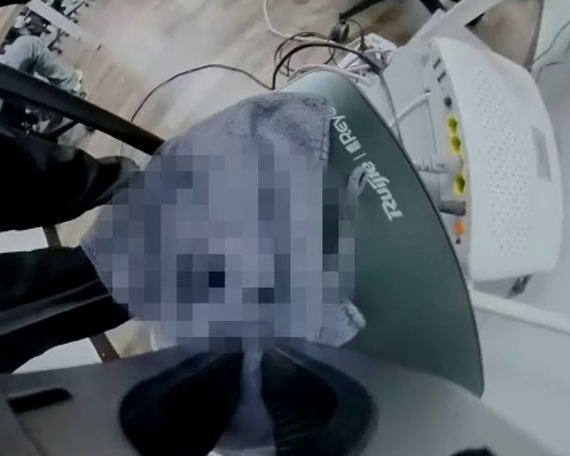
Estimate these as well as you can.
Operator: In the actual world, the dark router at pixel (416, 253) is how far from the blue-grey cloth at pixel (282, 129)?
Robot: 9.3 centimetres
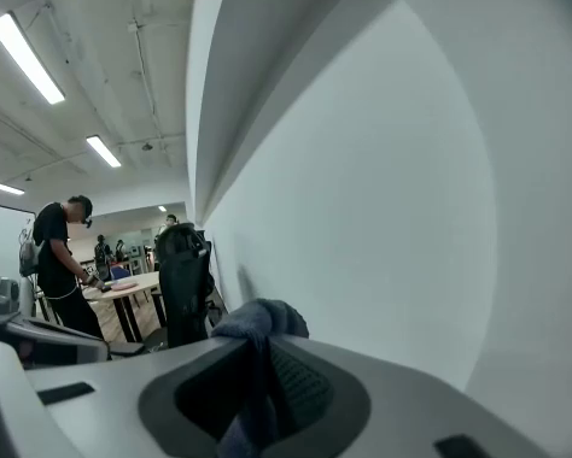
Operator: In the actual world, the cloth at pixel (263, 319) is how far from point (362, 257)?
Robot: 21.1 centimetres
